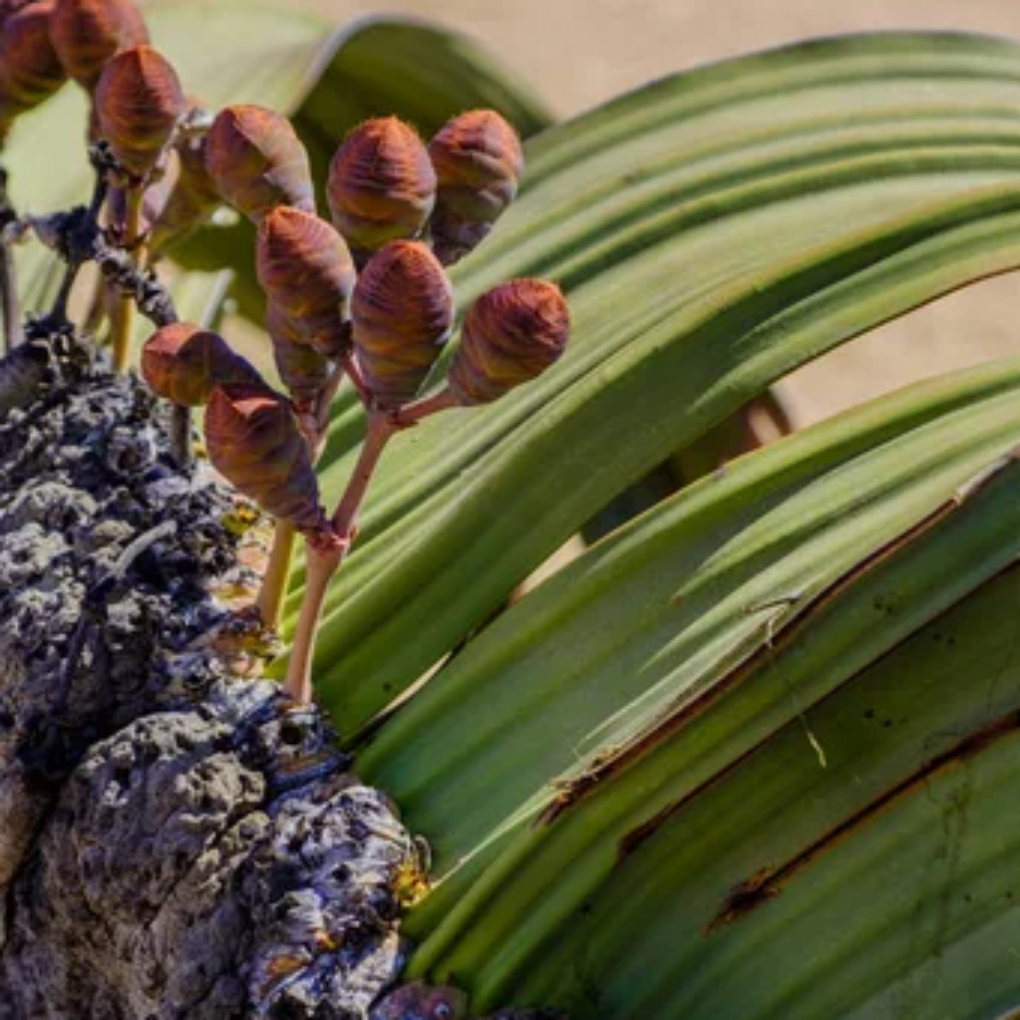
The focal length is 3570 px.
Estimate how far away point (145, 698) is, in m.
0.749
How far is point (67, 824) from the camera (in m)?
0.742
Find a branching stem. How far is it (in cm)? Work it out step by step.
Position in the image: (333, 557)
Edge pixels: (288, 692), (378, 414)
Size in the image = √((378 − 288)² + (692 − 414)²) = 292 px
Real size ≈ 5.7 cm
Depth = focal length × real size ÷ size in the image = 3570 × 5.7 ÷ 292 = 69.7 cm
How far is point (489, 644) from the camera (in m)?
0.742
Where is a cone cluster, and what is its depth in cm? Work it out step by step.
Position in the image: (351, 288)
Edge pixels: (213, 462), (501, 121)
Size in the image = √((501 − 213)² + (462 − 121)²) = 446 px
Real size ≈ 8.4 cm
Depth = focal length × real size ÷ size in the image = 3570 × 8.4 ÷ 446 = 67.2 cm
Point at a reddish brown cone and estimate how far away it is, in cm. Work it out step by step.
Position in the image: (399, 321)
Edge pixels: (390, 408), (411, 243)
Size in the image = √((411 − 390)² + (408 − 243)²) = 166 px
Real size ≈ 3.0 cm
Depth = focal length × real size ÷ size in the image = 3570 × 3.0 ÷ 166 = 64.5 cm
